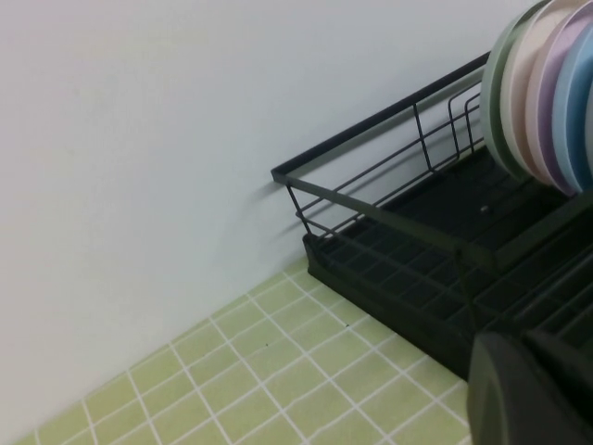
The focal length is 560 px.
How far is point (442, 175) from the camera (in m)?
0.73
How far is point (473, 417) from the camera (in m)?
0.11
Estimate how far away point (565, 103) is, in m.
0.51
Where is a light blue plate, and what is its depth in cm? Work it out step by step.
Location: (569, 110)
Edges: (572, 45), (572, 187)
Span in pixels = 187 − 45 = 142 px
True span ≈ 12.8 cm
Depth = focal length × true span / span in pixels = 560 × 12.8 / 142 = 50.5 cm
